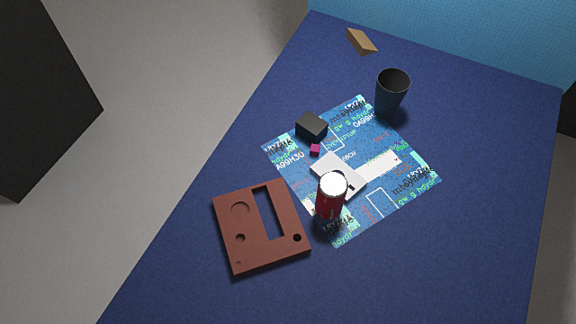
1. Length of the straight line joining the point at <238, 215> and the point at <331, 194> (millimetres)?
236
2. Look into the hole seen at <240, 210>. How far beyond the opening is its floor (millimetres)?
7
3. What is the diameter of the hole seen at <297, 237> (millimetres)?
19
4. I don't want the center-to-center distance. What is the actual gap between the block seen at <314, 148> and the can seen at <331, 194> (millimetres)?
113
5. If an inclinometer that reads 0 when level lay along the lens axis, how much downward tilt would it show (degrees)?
58
